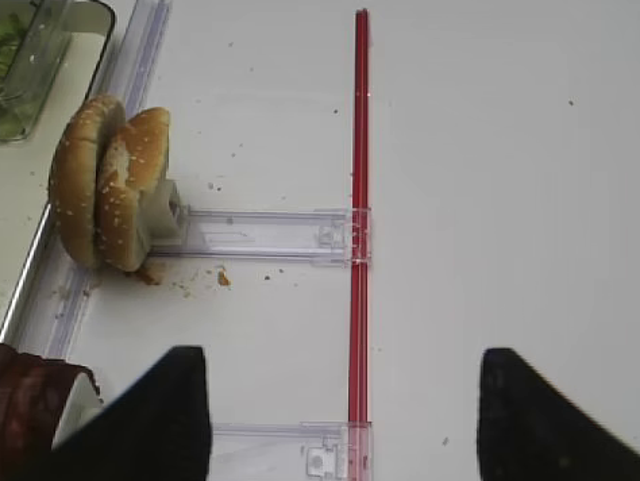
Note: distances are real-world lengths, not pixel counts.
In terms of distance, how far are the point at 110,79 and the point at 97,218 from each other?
7.07 inches

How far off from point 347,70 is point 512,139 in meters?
0.135

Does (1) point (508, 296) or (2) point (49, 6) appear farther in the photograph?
(2) point (49, 6)

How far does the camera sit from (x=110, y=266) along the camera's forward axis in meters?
0.399

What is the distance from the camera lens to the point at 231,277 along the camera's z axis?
1.290 feet

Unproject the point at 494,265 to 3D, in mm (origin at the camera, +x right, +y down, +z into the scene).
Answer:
(105, 15, 395)

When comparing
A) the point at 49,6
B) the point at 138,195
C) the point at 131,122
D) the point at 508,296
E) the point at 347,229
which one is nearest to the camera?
the point at 138,195

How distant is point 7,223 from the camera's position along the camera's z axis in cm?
41.7

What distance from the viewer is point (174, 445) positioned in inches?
3.73

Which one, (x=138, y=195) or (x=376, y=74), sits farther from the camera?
(x=376, y=74)

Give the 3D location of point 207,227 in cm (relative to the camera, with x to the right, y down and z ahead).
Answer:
(-7.0, -0.8, 41.5)

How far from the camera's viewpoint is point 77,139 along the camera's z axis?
33.2 centimetres

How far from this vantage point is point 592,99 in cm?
47.5

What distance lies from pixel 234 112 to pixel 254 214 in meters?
0.093

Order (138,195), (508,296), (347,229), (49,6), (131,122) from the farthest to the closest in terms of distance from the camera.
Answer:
(49,6) → (347,229) → (508,296) → (131,122) → (138,195)

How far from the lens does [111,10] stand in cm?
49.6

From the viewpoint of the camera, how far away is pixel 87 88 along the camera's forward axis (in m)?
0.483

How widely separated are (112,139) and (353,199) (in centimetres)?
15.2

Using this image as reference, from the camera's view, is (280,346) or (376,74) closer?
(280,346)

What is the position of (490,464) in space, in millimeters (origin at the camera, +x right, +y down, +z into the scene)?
(27, 35, 104)

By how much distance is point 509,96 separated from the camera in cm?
47.8

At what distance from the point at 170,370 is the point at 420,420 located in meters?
0.259
